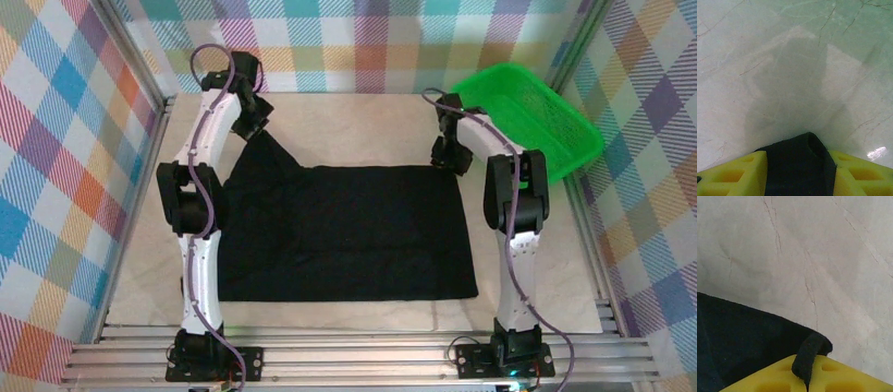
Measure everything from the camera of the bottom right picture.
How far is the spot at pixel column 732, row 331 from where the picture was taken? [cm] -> I'd say 18.2cm.
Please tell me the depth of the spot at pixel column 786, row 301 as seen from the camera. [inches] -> 8.1in, roughly.
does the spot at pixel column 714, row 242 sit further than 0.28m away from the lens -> No
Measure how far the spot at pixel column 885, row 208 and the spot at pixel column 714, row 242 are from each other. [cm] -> It comes to 14.8cm.
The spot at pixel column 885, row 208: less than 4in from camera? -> No
